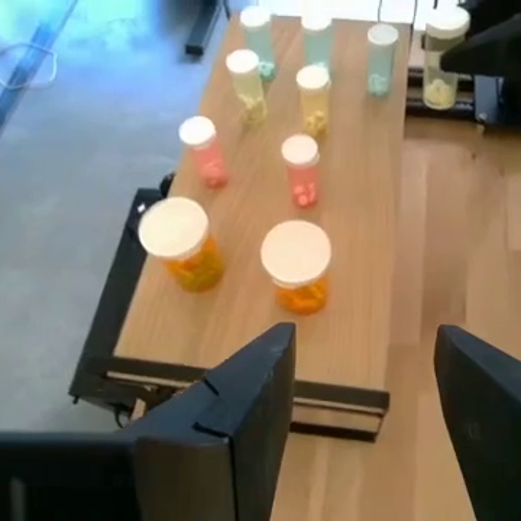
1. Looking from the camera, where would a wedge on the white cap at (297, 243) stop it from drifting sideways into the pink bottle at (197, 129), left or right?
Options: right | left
left
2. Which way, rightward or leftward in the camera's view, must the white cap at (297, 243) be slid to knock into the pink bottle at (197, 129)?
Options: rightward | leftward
leftward
